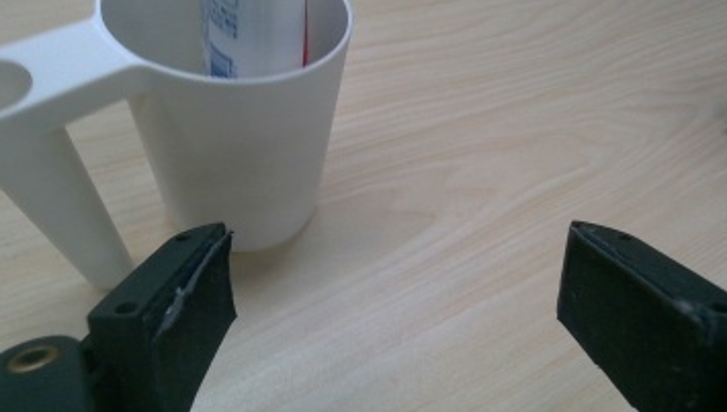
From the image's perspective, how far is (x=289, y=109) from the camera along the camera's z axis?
0.436 feet

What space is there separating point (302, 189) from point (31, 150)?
8.9 cm

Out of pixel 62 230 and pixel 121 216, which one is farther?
pixel 121 216

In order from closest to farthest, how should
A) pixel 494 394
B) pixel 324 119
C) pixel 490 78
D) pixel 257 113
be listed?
pixel 257 113, pixel 324 119, pixel 494 394, pixel 490 78

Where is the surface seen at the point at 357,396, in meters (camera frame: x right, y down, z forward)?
(-0.002, 0.074, 0.170)

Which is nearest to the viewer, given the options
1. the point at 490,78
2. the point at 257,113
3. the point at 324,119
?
the point at 257,113

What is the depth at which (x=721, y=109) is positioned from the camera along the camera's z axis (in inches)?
13.08

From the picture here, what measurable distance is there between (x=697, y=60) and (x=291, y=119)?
1.257 feet

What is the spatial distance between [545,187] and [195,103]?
0.649 ft

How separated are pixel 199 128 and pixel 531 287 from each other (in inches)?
6.46

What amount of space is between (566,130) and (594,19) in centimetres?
15.5

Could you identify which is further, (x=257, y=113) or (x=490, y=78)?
(x=490, y=78)

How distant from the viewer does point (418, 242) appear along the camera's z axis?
0.22 m

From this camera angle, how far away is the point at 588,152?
0.910 ft

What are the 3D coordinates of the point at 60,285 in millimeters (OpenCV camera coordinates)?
(-122, 32, 174)

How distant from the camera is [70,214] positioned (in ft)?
0.45

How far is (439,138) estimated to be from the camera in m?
0.26

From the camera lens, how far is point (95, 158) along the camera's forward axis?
0.694 feet

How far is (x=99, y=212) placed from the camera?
14.7 centimetres

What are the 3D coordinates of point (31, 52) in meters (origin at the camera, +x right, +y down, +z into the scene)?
(-0.083, -0.038, 0.110)

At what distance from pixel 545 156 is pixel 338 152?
125mm

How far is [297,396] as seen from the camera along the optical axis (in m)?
0.17

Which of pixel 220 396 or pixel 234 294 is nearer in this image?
pixel 220 396
